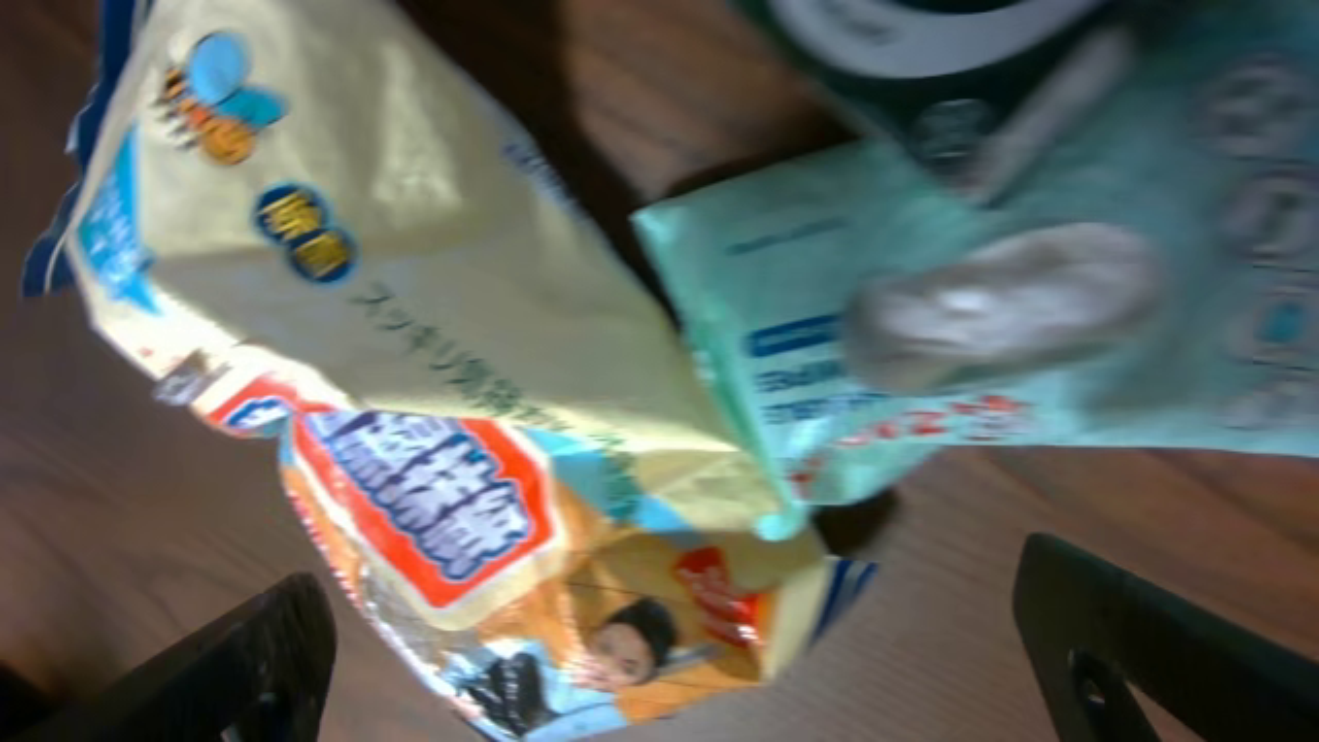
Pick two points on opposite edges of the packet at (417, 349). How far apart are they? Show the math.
Actual span ~ 17.6 cm
Opposite edges: (104, 43), (756, 682)
Span in the image = sqrt((756 - 104)**2 + (682 - 43)**2) = 913 px
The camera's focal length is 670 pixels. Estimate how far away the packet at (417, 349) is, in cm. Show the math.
Distance = focal length * actual span / span in the image = 670 * 17.6 / 913 = 12.9 cm
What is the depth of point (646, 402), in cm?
13.6
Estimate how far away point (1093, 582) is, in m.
0.076
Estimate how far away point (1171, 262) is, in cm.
9.4
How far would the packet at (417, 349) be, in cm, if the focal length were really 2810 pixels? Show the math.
Distance = focal length * actual span / span in the image = 2810 * 17.6 / 913 = 54.2 cm
